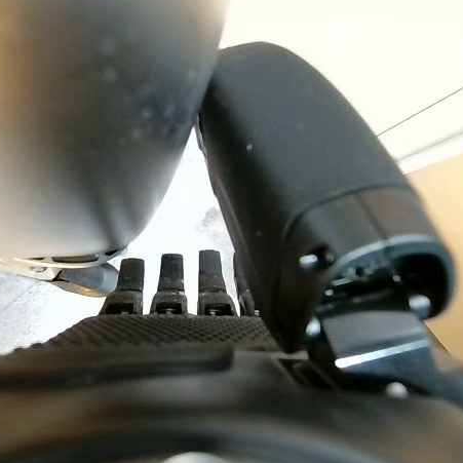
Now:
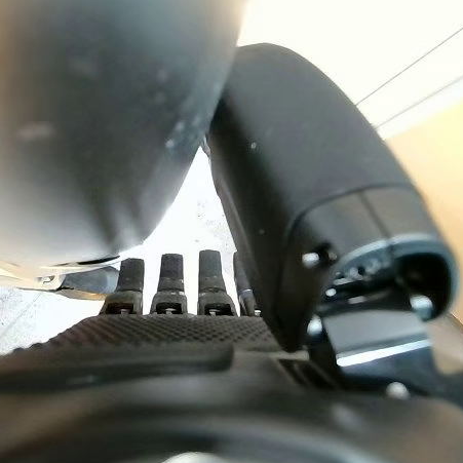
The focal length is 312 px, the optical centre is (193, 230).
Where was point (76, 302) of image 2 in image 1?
[71, 295]
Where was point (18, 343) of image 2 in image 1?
[8, 328]
